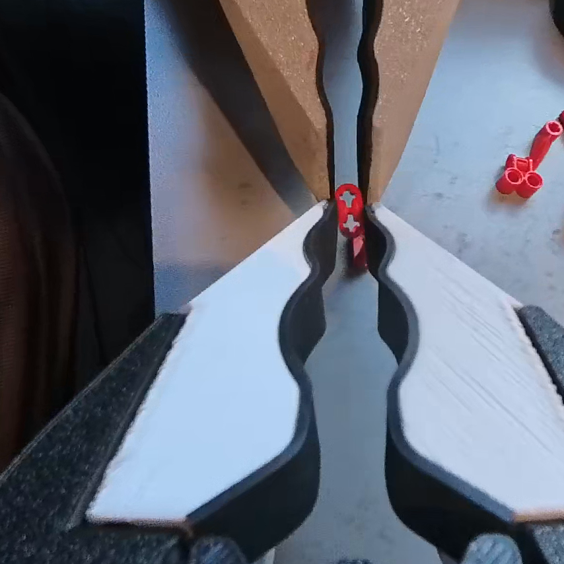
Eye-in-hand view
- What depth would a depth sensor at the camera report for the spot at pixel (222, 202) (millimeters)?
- 183 mm
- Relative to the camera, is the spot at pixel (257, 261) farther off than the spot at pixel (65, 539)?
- Yep
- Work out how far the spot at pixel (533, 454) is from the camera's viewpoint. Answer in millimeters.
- 68 mm
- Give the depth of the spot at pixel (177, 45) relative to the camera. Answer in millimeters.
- 203 mm
